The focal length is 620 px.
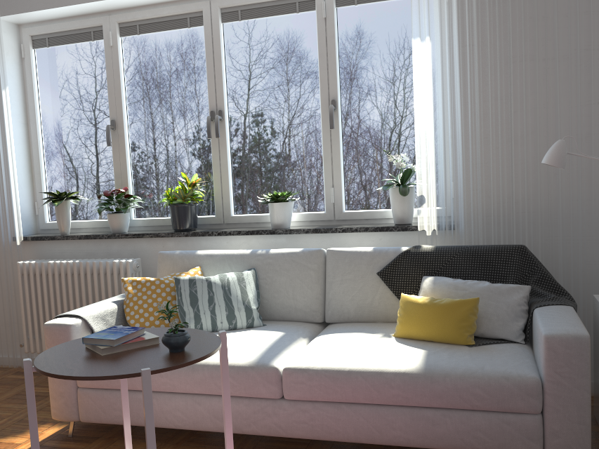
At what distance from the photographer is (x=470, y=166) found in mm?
3379

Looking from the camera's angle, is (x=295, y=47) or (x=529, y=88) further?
(x=295, y=47)

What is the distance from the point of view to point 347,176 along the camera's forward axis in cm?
392

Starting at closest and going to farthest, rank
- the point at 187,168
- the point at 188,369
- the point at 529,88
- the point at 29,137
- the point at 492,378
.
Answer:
the point at 492,378 → the point at 188,369 → the point at 529,88 → the point at 187,168 → the point at 29,137

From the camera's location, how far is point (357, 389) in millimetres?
2554

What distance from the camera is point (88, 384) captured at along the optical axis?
116 inches

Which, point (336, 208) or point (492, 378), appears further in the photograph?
point (336, 208)

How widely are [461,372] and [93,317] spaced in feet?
5.92

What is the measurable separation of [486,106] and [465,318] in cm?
123

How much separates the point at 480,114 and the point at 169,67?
2.09 m

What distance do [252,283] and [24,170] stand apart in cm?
219

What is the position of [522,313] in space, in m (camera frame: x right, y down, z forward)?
(1.01, 0.41, 2.82)

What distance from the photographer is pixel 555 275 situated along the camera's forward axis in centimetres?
329

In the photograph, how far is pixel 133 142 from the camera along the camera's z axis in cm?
435

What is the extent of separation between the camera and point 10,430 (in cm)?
322

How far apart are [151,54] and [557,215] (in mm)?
2784

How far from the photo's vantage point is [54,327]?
2978 mm

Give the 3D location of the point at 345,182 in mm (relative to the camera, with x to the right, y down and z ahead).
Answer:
(288, -263, 3932)

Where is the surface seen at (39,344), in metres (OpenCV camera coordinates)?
(-1.74, 0.81, 4.15)

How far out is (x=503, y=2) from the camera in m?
3.26

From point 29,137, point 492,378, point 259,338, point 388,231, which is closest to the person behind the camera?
point 492,378

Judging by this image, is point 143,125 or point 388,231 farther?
point 143,125

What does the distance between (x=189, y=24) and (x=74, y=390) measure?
244 centimetres
